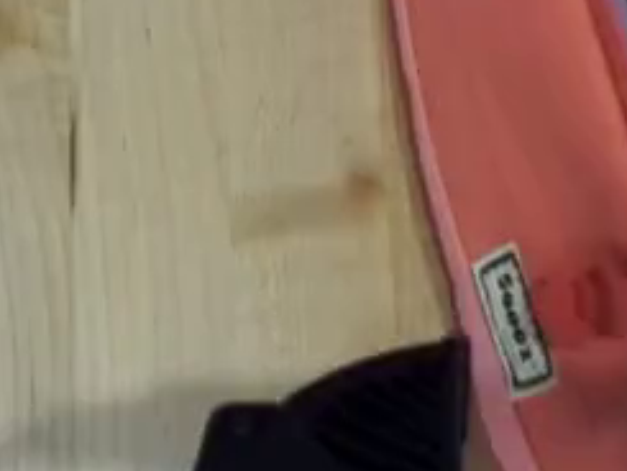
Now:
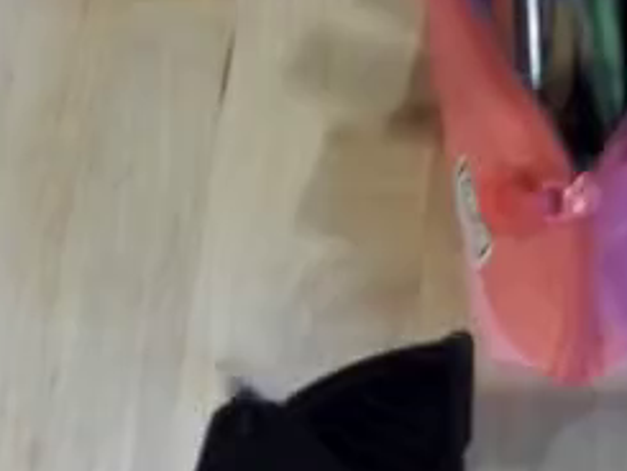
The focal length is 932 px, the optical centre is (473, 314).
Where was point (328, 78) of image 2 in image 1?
[224, 150]
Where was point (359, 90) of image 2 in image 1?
[271, 166]
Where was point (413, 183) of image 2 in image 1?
[370, 281]
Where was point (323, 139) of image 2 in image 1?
[232, 237]
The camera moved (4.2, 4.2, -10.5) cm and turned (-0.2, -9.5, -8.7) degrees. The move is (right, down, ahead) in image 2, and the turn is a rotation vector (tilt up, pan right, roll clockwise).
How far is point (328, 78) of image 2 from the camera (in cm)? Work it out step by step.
In image 1: (224, 150)
Lens distortion: small
Corrected for the turn = (224, 150) rotated by (0.2, 9.5, 8.7) degrees = (410, 128)
Shift in x = 410 - 328 = 82 px
Pixels from centre = 410 - 473 = -63 px
Depth = (focal length * move right - pixels from centre * move ahead) / shift = (932 * 4.2 - (-63) * (-10.5)) / 82 = (3914.4 - 661.5) / 82 = 3252.9 / 82 = 39.7 cm
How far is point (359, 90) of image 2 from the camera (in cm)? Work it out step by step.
In image 1: (271, 166)
Lens distortion: small
Corrected for the turn = (271, 166) rotated by (0.2, 9.5, 8.7) degrees = (452, 149)
Shift in x = 452 - 359 = 93 px
Pixels from centre = 452 - 473 = -21 px
Depth = (focal length * move right - pixels from centre * move ahead) / shift = (932 * 4.2 - (-21) * (-10.5)) / 93 = (3914.4 - 220.5) / 93 = 3693.9 / 93 = 39.7 cm
